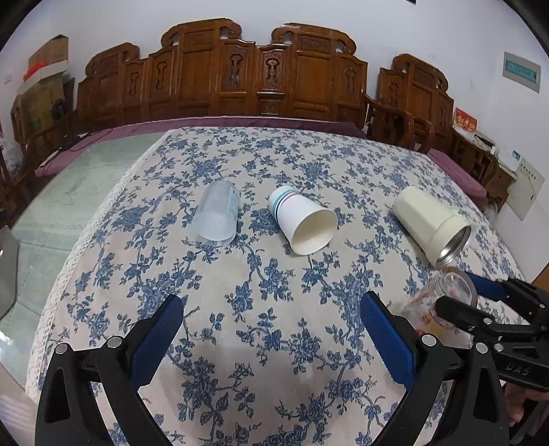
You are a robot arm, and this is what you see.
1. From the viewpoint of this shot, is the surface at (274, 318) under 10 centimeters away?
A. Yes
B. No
B.
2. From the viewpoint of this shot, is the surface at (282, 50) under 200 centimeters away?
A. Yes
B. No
A.
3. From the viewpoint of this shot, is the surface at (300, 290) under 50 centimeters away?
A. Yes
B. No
A.
